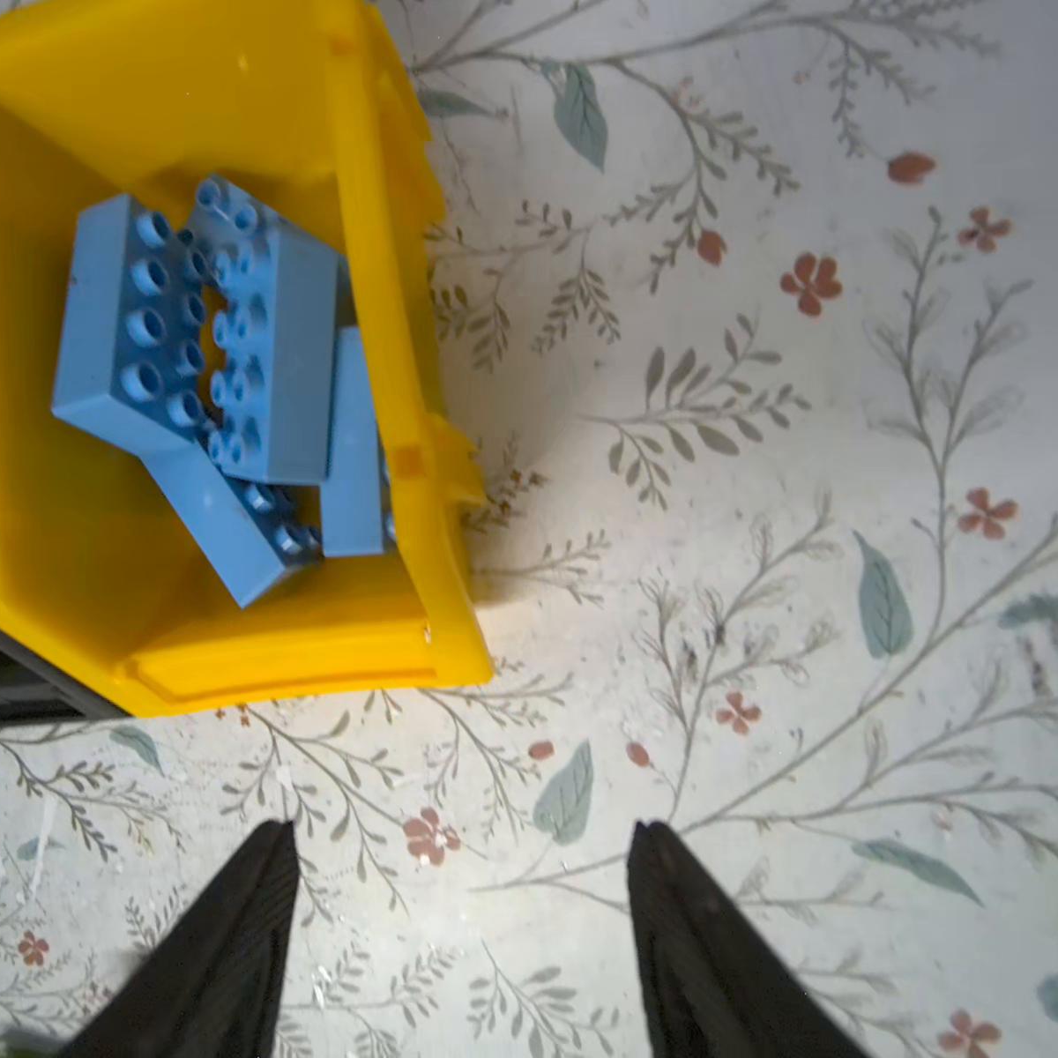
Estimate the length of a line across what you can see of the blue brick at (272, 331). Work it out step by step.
Actual size ≈ 3.8 cm
Opposite edges: (212, 328), (334, 335)
Apparent size = sqrt((334 - 212)^2 + (335 - 328)^2) = 122 px
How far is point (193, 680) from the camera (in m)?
0.183
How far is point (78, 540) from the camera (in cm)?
17.1
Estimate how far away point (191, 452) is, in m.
0.189
